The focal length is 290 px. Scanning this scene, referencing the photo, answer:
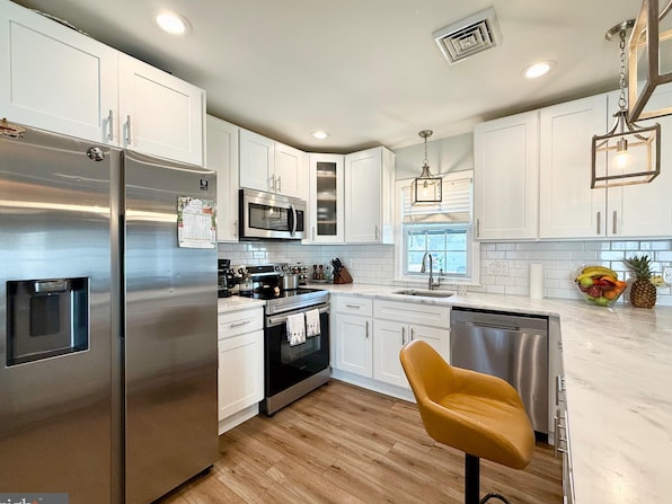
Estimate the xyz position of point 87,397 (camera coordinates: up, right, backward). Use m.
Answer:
(-0.64, -1.09, -1.31)

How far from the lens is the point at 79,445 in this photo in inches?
50.8

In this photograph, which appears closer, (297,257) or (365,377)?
(365,377)

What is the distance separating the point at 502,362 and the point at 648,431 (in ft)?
5.39

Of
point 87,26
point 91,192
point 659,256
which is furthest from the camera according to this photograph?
point 659,256

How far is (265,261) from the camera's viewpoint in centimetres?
316

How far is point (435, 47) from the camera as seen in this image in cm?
170

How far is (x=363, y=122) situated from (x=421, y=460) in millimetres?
2700

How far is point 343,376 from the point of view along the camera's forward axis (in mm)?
3069

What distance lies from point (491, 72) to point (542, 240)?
4.34ft

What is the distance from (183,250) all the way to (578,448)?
174 cm

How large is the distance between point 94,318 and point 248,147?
1858mm

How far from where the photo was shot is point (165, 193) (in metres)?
1.56

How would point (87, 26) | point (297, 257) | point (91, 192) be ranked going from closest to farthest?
point (91, 192) → point (87, 26) → point (297, 257)

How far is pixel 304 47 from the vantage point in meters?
1.71

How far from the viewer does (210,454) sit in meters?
1.77

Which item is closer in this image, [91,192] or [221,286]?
[91,192]

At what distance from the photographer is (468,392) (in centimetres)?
142

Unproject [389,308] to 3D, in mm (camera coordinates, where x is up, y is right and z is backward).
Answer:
(-519, 494, -2689)

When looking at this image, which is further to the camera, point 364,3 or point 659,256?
point 659,256

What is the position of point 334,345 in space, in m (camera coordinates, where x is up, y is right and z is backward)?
(-0.97, -0.02, -3.03)

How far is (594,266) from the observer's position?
2.21 meters

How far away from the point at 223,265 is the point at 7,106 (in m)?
1.56
